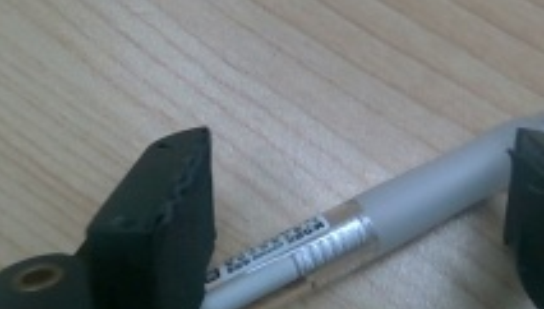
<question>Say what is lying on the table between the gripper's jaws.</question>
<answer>A grey and clear pen</answer>
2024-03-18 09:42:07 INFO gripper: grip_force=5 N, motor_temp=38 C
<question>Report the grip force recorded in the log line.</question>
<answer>The recorded grip force is 5 N.</answer>
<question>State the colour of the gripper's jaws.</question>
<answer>The gripper's jaws are black.</answer>
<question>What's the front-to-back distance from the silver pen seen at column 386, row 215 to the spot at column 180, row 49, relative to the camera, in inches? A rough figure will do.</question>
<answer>It's 1 in farther away.</answer>
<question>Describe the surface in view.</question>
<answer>A light wood-grain tabletop</answer>
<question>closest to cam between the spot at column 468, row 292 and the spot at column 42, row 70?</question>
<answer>Pretty sure it's the spot at column 468, row 292.</answer>
